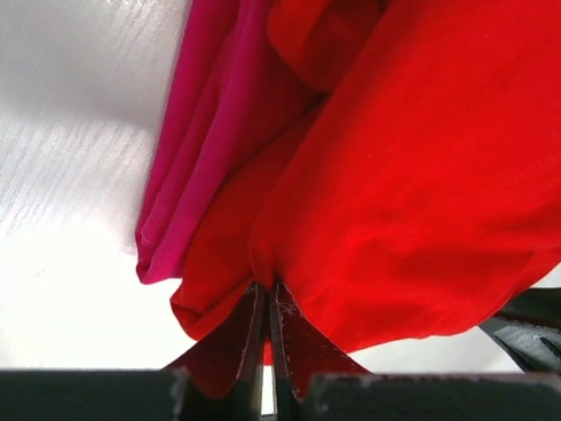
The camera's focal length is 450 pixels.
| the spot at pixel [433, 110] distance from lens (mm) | 130 |
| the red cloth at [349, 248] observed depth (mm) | 155 |
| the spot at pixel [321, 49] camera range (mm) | 121 |
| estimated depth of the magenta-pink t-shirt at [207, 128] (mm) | 148 |
